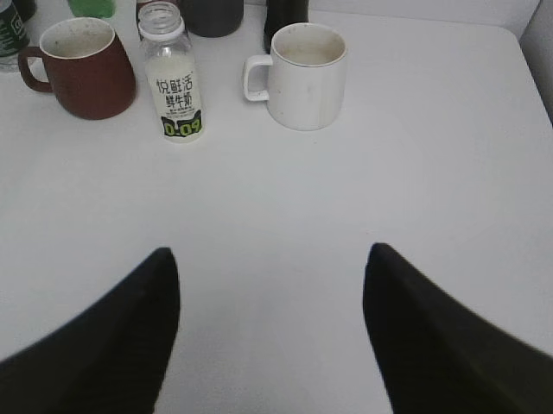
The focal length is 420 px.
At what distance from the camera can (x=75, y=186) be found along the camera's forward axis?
1.384ft

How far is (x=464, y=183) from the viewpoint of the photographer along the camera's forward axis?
43.2 centimetres

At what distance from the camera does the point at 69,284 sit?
363 millimetres

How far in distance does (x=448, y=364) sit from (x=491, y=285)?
341 mm

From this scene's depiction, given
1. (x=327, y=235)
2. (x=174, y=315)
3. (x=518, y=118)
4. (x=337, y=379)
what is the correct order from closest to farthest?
(x=174, y=315) < (x=337, y=379) < (x=327, y=235) < (x=518, y=118)

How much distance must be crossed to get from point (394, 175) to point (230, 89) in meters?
0.219

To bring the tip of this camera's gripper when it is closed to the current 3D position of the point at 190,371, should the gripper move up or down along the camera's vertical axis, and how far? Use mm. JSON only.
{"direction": "down", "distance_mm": 112}

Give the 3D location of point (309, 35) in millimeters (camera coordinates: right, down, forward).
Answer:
(34, -169, 463)

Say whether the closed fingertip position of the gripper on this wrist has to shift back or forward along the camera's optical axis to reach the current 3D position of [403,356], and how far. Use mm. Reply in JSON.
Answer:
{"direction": "back", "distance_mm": 29}

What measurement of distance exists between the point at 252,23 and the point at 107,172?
0.301m

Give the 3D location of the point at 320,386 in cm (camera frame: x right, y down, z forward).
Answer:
(3.2, 14.6, 31.8)

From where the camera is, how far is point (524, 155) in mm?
456

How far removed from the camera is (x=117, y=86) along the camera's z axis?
1.510 feet

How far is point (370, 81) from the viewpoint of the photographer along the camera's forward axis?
20.58 inches

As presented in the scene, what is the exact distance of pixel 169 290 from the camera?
11.0cm

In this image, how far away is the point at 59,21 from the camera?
588 mm

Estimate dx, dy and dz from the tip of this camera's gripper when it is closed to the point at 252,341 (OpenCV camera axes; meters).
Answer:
(-0.019, 0.094, 0.216)

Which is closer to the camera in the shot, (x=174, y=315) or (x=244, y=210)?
(x=174, y=315)

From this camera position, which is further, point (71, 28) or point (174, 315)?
point (71, 28)

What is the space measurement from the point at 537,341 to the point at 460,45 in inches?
15.32

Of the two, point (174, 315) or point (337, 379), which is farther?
point (337, 379)

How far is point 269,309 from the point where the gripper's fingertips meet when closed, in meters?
0.242

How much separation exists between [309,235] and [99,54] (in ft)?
0.902

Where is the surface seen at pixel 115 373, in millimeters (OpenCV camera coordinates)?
(-29, 33, 77)

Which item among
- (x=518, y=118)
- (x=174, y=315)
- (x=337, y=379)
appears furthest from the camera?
(x=518, y=118)

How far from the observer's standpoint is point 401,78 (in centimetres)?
52.6

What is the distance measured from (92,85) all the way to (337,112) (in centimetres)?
26.4
